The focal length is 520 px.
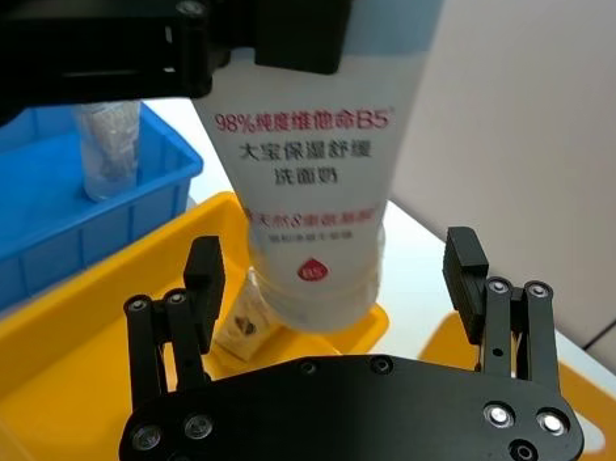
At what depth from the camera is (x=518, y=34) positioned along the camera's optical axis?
428 millimetres

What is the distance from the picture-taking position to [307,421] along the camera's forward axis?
110mm

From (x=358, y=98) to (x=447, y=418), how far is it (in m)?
0.070

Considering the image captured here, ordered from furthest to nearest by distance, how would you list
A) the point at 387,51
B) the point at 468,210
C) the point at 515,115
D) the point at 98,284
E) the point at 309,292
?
1. the point at 468,210
2. the point at 515,115
3. the point at 98,284
4. the point at 309,292
5. the point at 387,51

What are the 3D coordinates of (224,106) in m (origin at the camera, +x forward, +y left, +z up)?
(0.110, 0.018, 0.027)

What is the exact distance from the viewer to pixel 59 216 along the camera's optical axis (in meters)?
0.469

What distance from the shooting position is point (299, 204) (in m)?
0.131

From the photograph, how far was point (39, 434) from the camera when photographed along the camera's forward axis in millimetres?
354

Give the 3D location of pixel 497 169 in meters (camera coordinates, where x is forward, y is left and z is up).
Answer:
(0.508, -0.189, 0.061)

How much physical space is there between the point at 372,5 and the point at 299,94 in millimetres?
23

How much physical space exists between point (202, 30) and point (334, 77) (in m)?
0.032

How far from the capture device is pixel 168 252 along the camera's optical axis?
406mm

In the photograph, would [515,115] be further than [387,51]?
Yes

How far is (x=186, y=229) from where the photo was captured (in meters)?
0.411

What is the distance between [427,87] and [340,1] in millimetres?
459

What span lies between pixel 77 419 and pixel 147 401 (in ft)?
0.908

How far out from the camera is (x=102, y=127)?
1.351 feet

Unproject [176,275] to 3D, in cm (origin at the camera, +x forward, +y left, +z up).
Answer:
(43.4, 11.0, -3.7)

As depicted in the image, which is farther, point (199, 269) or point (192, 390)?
point (199, 269)

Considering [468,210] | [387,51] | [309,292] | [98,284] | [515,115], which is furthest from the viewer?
[468,210]

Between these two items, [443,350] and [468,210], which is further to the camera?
[468,210]

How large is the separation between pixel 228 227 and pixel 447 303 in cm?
23.4

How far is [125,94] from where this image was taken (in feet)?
0.292
